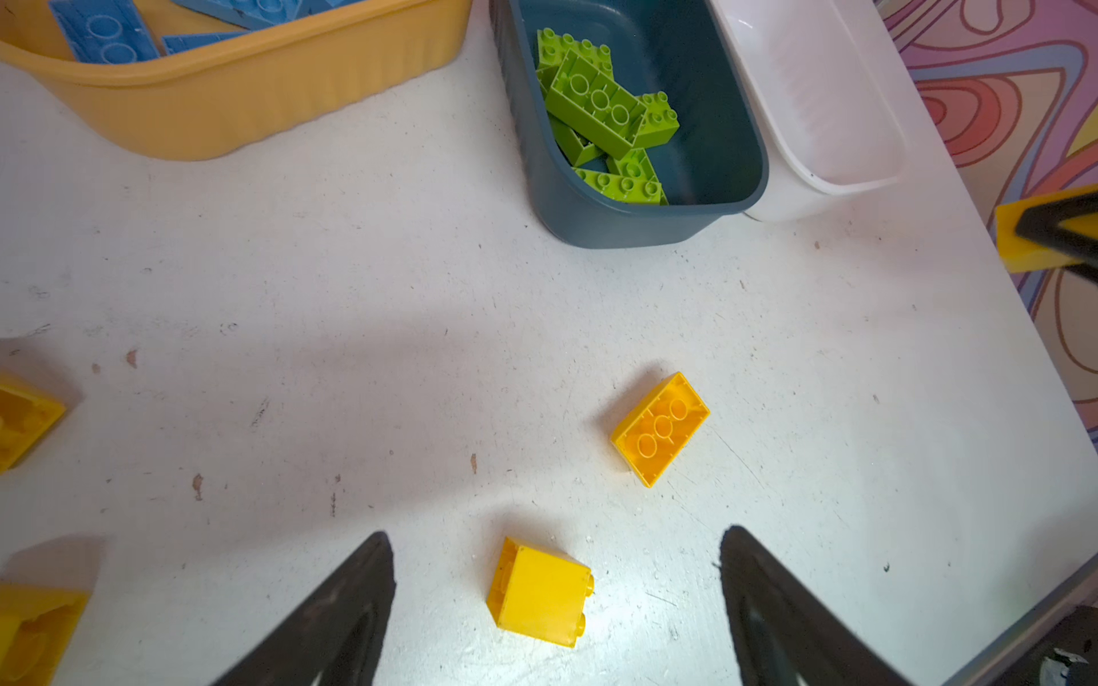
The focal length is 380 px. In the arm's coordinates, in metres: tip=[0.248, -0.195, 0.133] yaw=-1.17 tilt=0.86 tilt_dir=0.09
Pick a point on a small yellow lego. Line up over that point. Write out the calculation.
Small yellow lego: pixel (540, 594)
Spot straight below the gripper: (471, 518)
Error right in the picture ≈ 0.029 m
Error up in the picture ≈ -0.029 m
Picture right, in the arm's axes = (cos(yaw), sin(yaw)) = (cos(-1.17), sin(-1.17)) = (0.390, -0.921)
Picture up, in the arm's axes = (-sin(yaw), cos(yaw)) = (0.921, 0.390)
Move = error right * picture right + error up * picture up = 0.029 * (0.390, -0.921) + (-0.029) * (0.921, 0.390) = (-0.015, -0.038) m
Goal = tip + move = (0.248, -0.195) + (-0.015, -0.038) = (0.233, -0.233) m
Length of the move = sqrt((-0.015)^2 + (-0.038)^2) = 0.041 m
Lined up already (within 0.02 m)? 0.041 >= 0.02, so no
